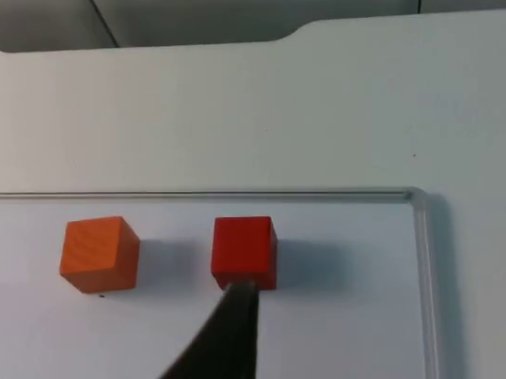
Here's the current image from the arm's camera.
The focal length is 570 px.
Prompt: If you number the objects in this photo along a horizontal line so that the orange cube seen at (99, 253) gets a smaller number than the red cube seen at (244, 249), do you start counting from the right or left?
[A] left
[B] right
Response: [A] left

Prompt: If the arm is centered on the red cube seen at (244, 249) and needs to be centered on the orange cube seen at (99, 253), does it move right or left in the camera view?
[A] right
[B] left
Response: [B] left

